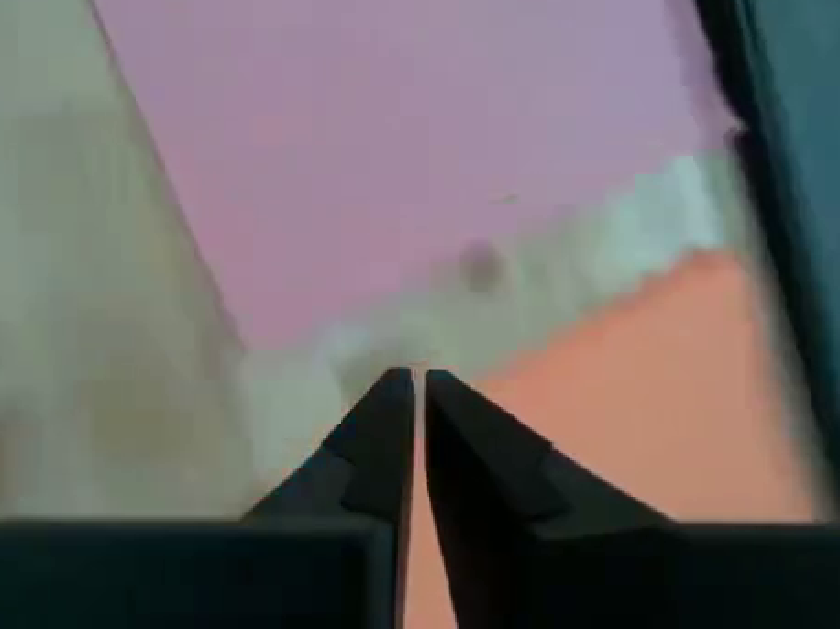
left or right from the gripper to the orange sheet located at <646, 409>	right
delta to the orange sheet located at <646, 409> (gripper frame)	12.8 cm to the right, 9.9 cm down, 16.3 cm forward
